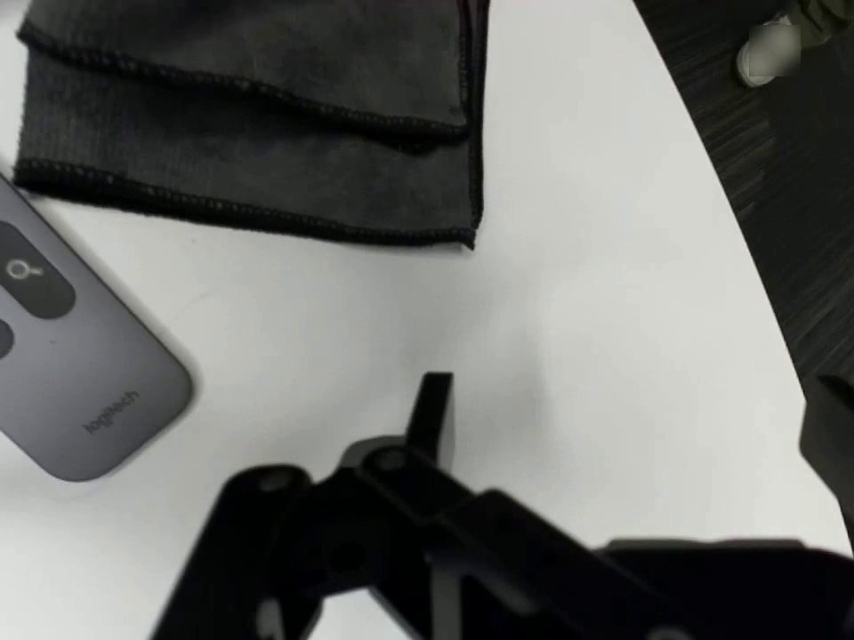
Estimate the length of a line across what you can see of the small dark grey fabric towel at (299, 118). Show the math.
True span ≈ 14.9 cm
Edges: (24, 111), (480, 123)
Apparent span = √((480 − 24)² + (123 − 111)²) = 456 px
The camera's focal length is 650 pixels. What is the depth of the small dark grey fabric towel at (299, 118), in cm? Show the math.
Distance from the camera = focal length × true span / apparent span = 650 × 14.9 / 456 = 21.2 cm
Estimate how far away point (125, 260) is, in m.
0.20
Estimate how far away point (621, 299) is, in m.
0.31
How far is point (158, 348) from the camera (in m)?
0.20
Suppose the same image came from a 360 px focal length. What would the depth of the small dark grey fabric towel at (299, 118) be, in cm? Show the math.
Distance from the camera = focal length × true span / apparent span = 360 × 14.9 / 456 = 11.8 cm
